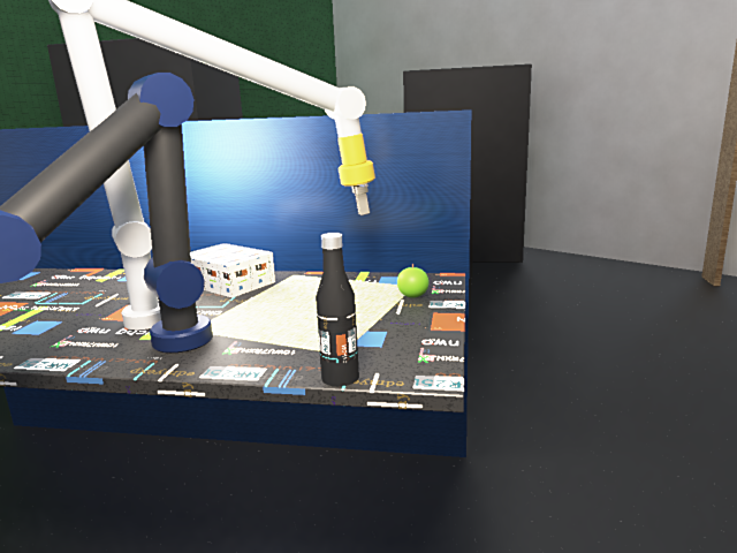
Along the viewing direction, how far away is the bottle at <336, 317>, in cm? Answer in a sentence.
The bottle at <336, 317> sits about 79.8 centimetres away.
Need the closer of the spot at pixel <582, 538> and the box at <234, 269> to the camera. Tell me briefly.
Should be the box at <234, 269>.
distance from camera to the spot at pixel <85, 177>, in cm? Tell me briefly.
Close to 76.0 centimetres.
